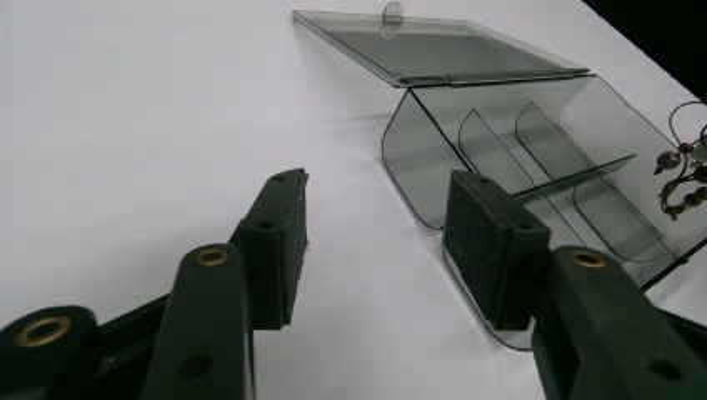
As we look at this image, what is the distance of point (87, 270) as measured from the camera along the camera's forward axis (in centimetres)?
12.4

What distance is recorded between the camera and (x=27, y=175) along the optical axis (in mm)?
135

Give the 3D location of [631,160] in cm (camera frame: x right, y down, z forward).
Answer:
(19.5, -2.8, 25.2)

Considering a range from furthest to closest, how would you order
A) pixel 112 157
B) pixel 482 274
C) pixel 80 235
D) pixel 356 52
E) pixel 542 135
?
pixel 542 135 > pixel 356 52 > pixel 112 157 > pixel 80 235 > pixel 482 274

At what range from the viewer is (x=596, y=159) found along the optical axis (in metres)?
0.271

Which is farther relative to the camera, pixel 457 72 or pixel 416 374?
pixel 457 72

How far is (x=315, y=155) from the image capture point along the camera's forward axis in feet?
0.618

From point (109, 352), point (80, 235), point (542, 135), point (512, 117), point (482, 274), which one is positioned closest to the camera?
point (109, 352)

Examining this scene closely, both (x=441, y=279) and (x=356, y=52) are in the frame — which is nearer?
(x=441, y=279)

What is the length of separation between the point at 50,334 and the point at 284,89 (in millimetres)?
177

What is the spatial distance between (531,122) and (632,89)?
0.242 metres

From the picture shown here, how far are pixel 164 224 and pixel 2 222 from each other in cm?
5.0

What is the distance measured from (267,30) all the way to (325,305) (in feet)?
0.599

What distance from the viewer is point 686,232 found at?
0.232m

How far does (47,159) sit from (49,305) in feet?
0.199

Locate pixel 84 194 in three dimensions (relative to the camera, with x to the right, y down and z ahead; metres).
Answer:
(-0.103, -0.002, 0.138)

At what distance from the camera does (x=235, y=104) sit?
0.190 meters

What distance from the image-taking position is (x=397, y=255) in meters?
0.170

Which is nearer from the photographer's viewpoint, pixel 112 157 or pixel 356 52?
pixel 112 157

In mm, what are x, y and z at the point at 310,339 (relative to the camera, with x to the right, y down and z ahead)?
(-16, 52, 136)

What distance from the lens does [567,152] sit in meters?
0.273

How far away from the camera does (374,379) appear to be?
135 millimetres

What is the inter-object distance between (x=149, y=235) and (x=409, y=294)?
109 mm
